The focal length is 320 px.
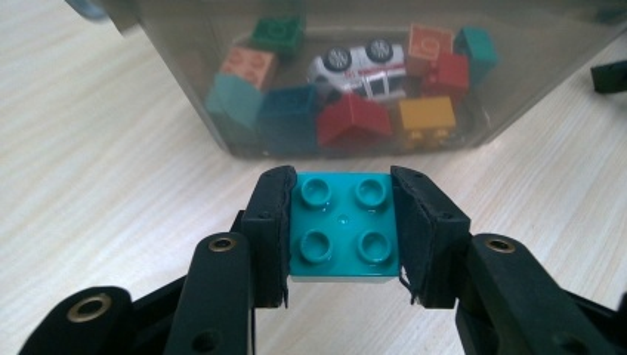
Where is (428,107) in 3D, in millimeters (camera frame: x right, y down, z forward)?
(61, -37, 170)

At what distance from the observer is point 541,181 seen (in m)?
0.213

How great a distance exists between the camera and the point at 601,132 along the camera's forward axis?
0.762ft

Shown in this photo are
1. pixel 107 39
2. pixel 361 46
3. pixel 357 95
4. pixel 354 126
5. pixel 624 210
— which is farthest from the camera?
pixel 107 39

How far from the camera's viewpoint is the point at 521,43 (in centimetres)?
13.0

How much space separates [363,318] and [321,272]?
0.317 feet

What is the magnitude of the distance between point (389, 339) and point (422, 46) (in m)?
0.143

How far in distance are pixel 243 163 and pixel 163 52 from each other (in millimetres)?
97

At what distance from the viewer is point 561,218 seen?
201 mm

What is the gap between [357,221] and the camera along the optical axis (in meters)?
0.102

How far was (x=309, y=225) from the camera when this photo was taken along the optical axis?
100mm

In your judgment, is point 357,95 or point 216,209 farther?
point 216,209

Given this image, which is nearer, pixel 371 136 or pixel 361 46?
pixel 361 46

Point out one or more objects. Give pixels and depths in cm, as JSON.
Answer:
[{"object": "teal brick", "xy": [343, 225], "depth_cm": 10.1}]

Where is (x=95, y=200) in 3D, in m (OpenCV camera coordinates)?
(-0.138, 0.014, 0.202)

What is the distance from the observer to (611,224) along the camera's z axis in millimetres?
199

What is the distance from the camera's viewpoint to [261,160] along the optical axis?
0.713ft

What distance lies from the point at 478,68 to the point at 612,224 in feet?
0.488
